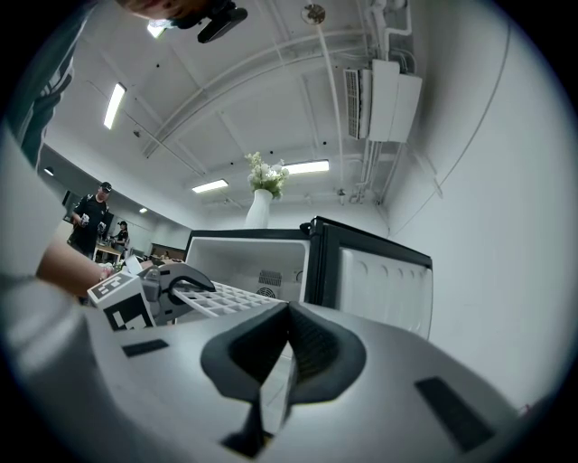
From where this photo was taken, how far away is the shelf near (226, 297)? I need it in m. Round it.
0.20 m
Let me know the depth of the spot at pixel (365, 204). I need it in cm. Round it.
308 cm
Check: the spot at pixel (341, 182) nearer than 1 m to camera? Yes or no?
No
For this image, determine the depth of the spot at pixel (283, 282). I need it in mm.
434 mm
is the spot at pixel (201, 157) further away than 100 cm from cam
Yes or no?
Yes
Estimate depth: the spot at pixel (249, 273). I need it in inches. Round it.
19 in
